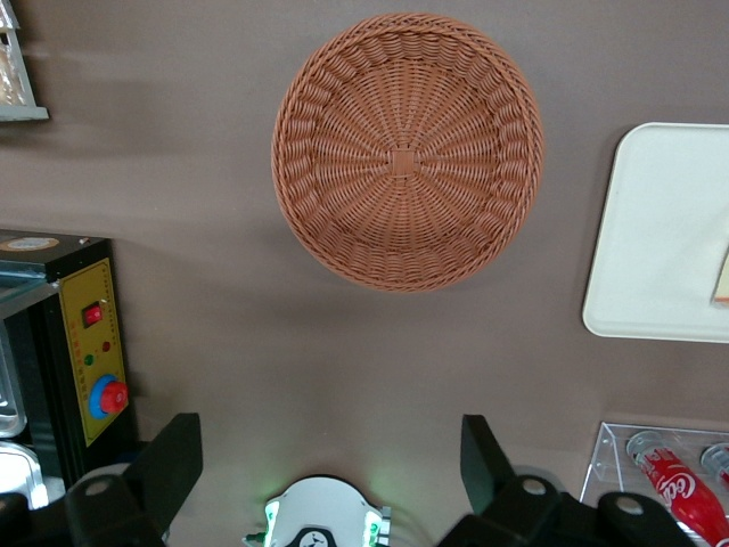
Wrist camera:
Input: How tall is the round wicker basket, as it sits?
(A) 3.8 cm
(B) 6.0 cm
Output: B
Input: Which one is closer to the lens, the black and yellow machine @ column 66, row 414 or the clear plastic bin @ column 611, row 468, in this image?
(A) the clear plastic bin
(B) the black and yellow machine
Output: B
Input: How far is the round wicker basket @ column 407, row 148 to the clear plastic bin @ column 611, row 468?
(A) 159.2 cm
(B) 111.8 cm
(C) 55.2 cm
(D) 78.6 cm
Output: C
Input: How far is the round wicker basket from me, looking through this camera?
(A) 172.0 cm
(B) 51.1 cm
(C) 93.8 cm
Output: B
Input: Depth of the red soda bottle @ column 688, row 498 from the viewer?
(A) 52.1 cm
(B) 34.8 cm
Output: A
